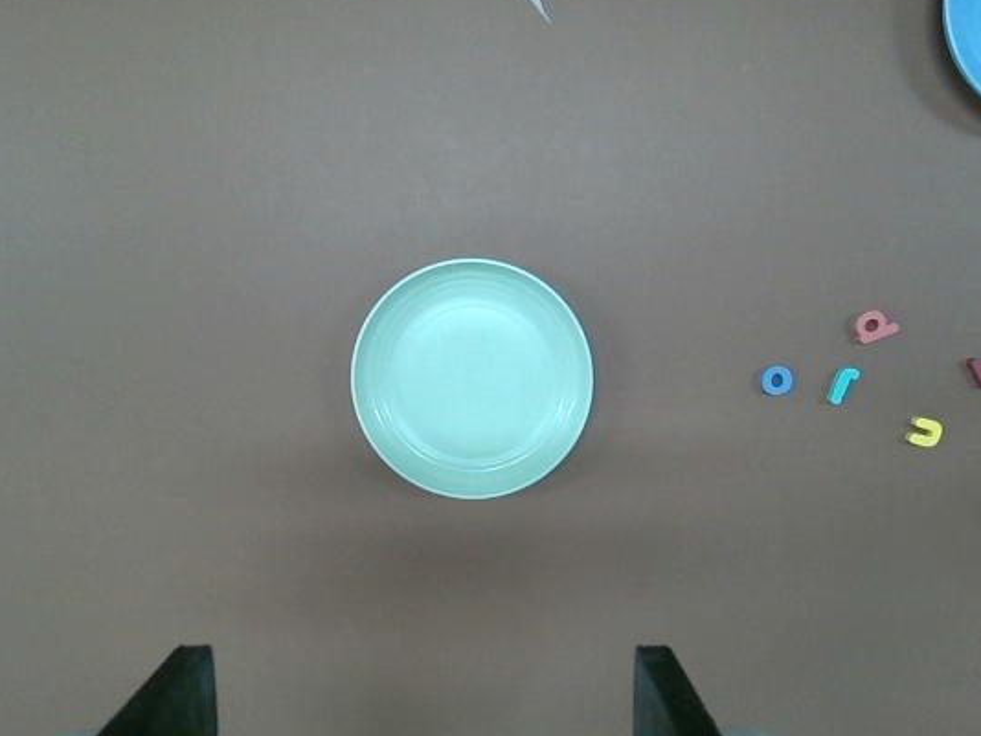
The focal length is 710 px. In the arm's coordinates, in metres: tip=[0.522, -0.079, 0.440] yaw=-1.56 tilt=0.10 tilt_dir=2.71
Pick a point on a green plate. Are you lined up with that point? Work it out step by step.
Green plate: pixel (473, 364)
Spot straight below the gripper: (482, 371)
Error right in the image: about -0.008 m
Error up in the image: about 0.006 m
Image right, in the arm's axes = (cos(yaw), sin(yaw)) = (cos(-1.56), sin(-1.56)) = (0.011, -1.000)
Image up, in the arm's axes = (-sin(yaw), cos(yaw)) = (1.000, 0.011)
Move = error right * image right + error up * image up = -0.008 * (0.011, -1.000) + 0.006 * (1.000, 0.011) = (0.006, 0.008) m
New position = tip + move = (0.522, -0.079) + (0.006, 0.008) = (0.528, -0.071) m
Length of the move = sqrt(0.006^2 + 0.008^2) = 0.010 m
Lined up (within 0.02 m)? 0.010 < 0.02, so yes
